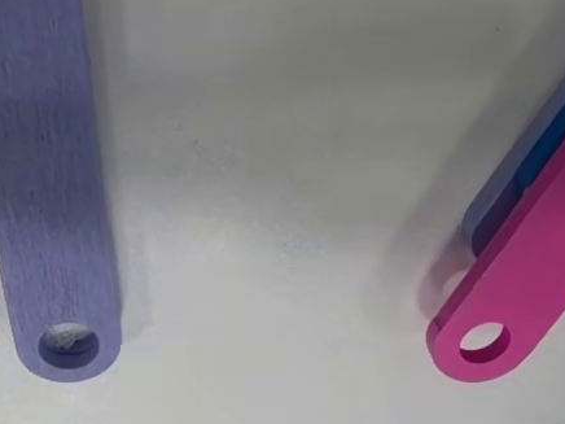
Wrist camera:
Q: Please verify whether the lens is less than 6 cm from the short purple bar @ (30, 110). Reply YES or NO.
A: NO
Q: Going by depth from the camera, is the surface at (170, 415) the nearer one relative to the surface at (227, 4)? Reply YES or NO.
A: NO
Q: Find out if the surface at (235, 121) is farther than 6 cm from the camera
Reply YES or NO.
A: YES
Q: Where along the depth axis is the surface at (392, 352), counting from the camera (cm)? Reply in plain English.
A: The range from the camera to the surface at (392, 352) is 16.5 cm.
Q: I'm trying to tell which is farther from the camera, the surface at (506, 388) or the surface at (30, 381). Reply in plain English.
A: Of the surface at (506, 388) and the surface at (30, 381), the camera is farther from the surface at (506, 388).
Q: What depth would a depth sensor at the camera report for the surface at (360, 204) (cm)? Reply in plain English.
A: In camera coordinates, the surface at (360, 204) has a depth of 14.5 cm.
Q: Based on this photo, what's the distance between the short purple bar @ (30, 110) and the surface at (360, 204) (cm)? Reply in plain English.
A: The straight-line distance between the short purple bar @ (30, 110) and the surface at (360, 204) is 5.8 cm.
